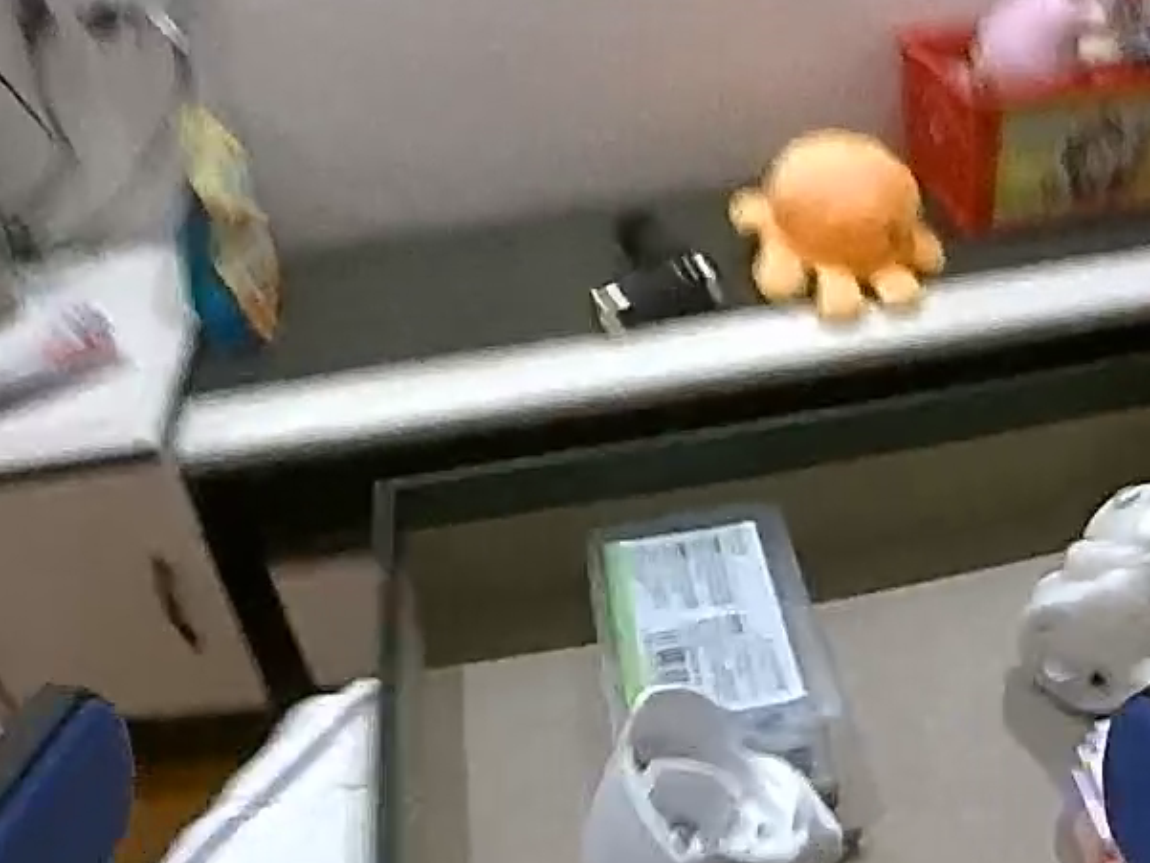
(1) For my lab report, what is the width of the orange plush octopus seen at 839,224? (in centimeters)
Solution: About 17.2 centimeters, judging by the image.
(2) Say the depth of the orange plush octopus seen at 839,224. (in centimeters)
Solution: Around 105.7 centimeters.
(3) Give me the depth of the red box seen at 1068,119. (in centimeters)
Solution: Roughly 112.4 centimeters.
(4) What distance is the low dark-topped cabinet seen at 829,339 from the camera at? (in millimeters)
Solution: Approximately 1039 millimeters.
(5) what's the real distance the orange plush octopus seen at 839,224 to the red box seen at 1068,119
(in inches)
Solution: Close to 11.6 inches.
